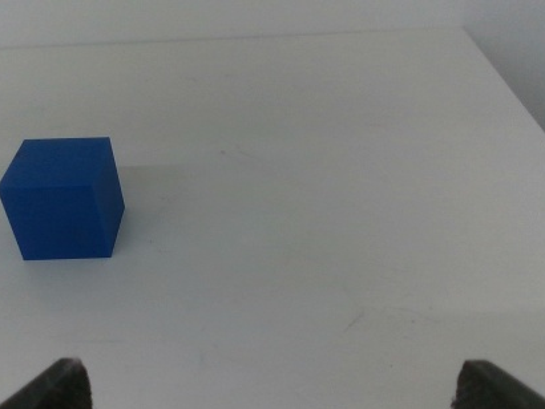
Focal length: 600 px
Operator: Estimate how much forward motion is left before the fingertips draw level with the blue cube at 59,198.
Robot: In the pointing direction, the distance still to close between the jaws and the blue cube at 59,198 is 20.8 centimeters.
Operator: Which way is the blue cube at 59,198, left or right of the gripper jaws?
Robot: To center on the blue cube at 59,198, the arm must translate left.
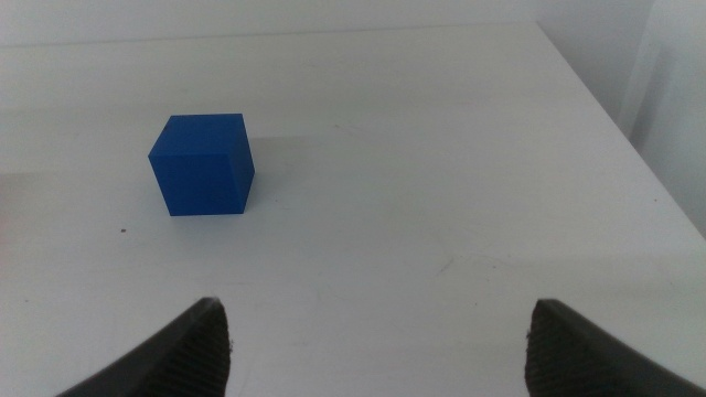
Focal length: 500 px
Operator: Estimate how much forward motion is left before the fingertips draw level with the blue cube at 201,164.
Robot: In the pointing direction, the distance still to close between the jaws and the blue cube at 201,164 is 20.8 centimeters.
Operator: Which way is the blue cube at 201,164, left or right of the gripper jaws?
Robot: To center on the blue cube at 201,164, the arm must translate left.
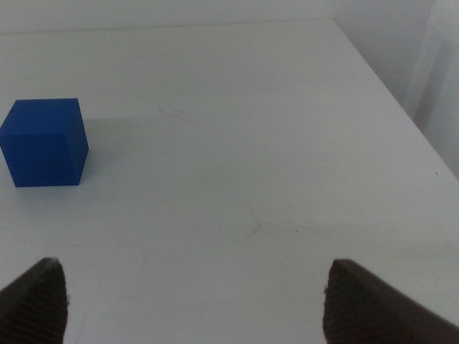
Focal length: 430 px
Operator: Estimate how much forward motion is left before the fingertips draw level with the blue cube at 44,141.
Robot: In the pointing direction, the distance still to close between the jaws and the blue cube at 44,141 is 20.6 centimeters.
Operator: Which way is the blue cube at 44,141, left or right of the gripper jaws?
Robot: To center on the blue cube at 44,141, the arm must translate left.
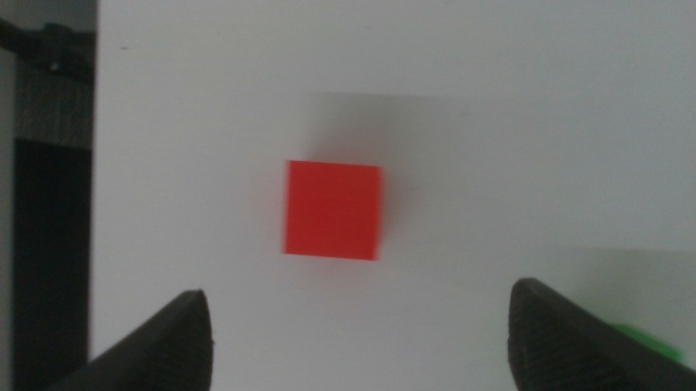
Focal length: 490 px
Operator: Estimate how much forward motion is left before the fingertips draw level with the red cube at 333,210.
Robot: In the pointing direction, the distance still to close between the jaws and the red cube at 333,210 is 13.5 centimeters.
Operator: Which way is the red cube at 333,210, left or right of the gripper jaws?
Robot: To center on the red cube at 333,210, the arm must translate left.
